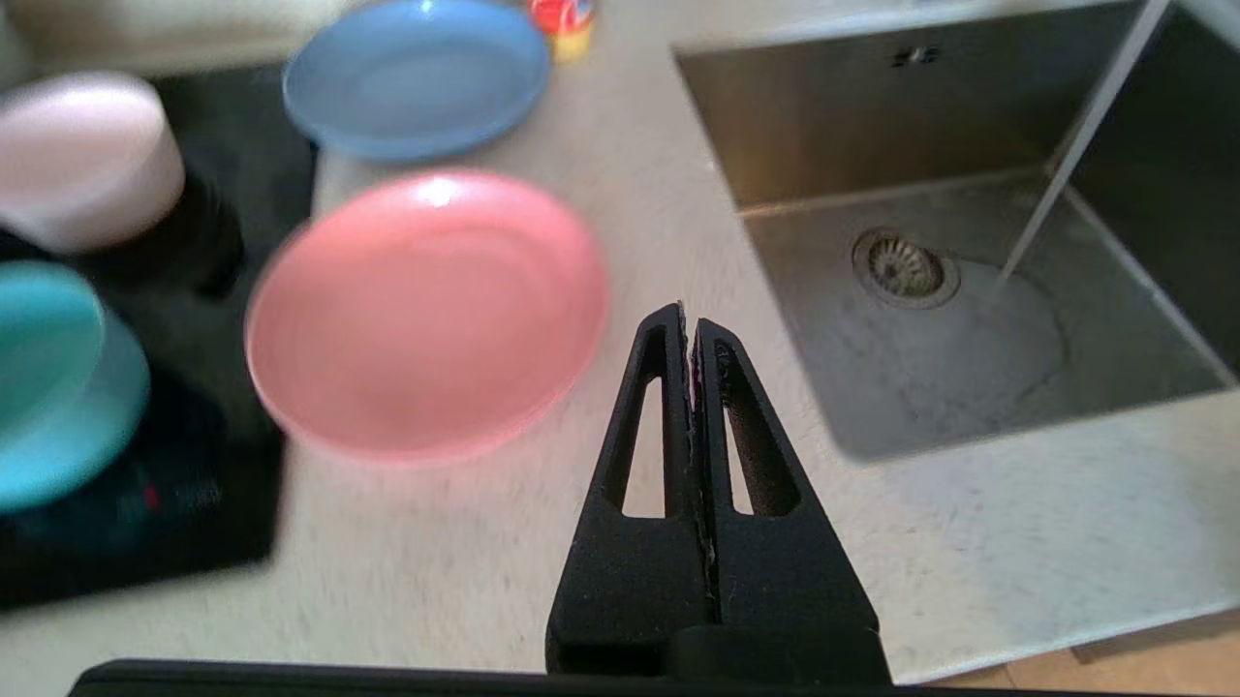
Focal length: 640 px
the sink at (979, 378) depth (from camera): 24.3 inches
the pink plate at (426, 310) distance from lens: 15.3 inches
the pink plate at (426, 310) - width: 7.9 inches
